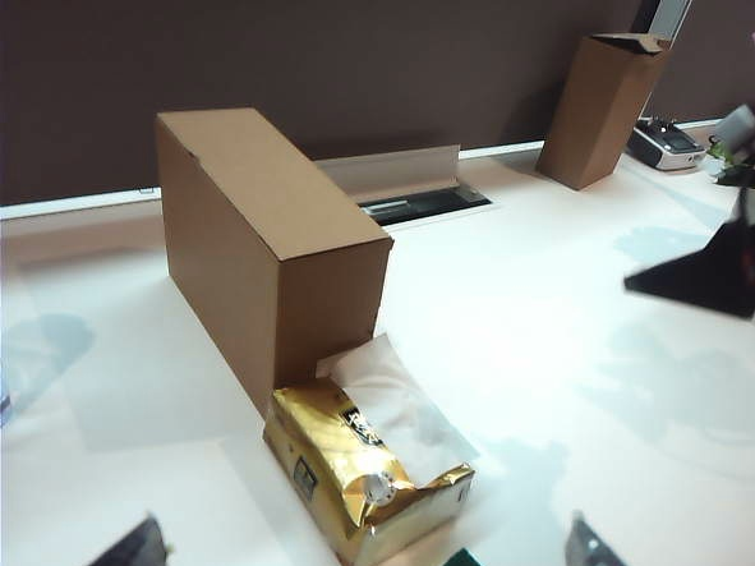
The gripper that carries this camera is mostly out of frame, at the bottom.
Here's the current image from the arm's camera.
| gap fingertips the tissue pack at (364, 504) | 29.7 cm |
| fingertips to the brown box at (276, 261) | 30.2 cm |
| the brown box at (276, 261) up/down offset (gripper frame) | down: 7.6 cm |
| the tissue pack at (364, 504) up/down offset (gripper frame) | down: 21.5 cm |
